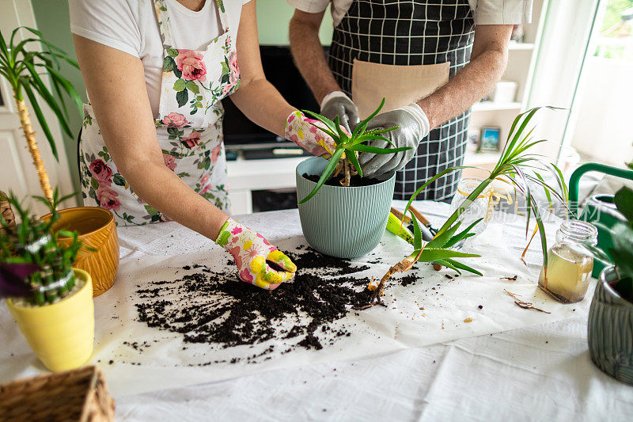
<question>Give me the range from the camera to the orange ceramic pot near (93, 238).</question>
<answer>927mm</answer>
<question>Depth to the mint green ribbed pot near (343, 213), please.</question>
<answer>1037mm</answer>
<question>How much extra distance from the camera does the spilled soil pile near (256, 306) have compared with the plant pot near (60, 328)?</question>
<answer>180mm</answer>
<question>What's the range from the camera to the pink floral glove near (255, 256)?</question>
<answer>967mm</answer>
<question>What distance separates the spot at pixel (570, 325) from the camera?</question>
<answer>916mm</answer>
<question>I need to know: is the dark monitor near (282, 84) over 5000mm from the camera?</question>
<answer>No</answer>
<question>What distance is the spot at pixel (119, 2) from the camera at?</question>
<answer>980mm</answer>
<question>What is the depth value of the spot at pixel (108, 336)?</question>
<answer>886mm</answer>
